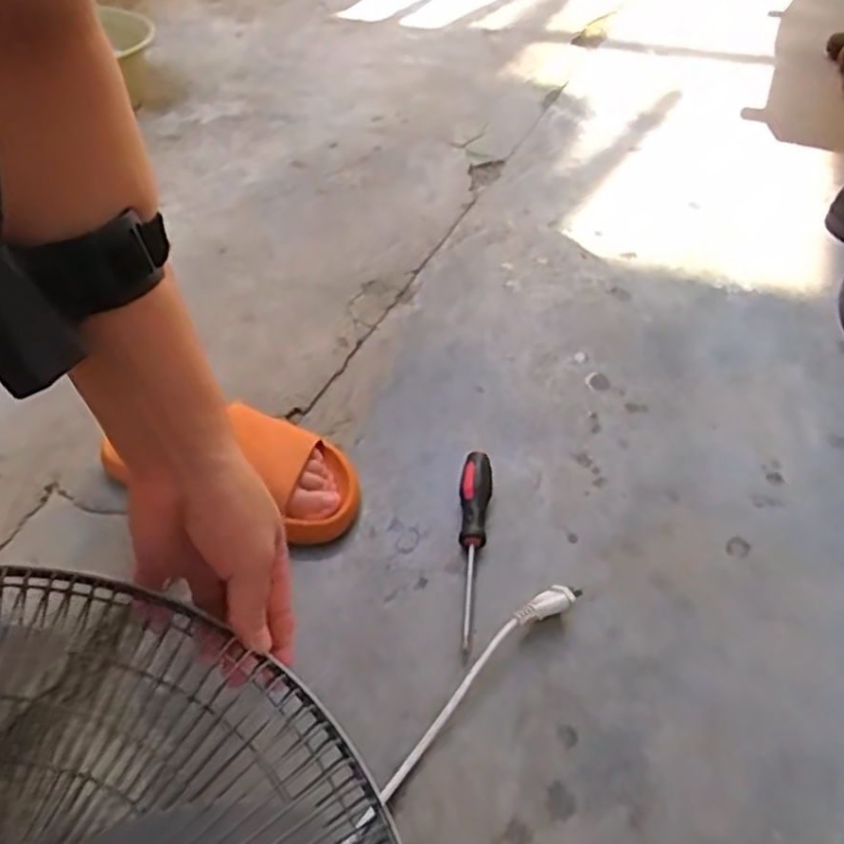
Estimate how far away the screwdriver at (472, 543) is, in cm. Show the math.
Edge pixels: (468, 453), (467, 660)
True size across the view ≈ 18.2 cm
Size in pixels = √((468 - 467)² + (660 - 453)²) = 207 px
Focal length ≈ 720 px
Depth = focal length · true size / size in pixels = 720 · 18.2 / 207 = 63.3 cm
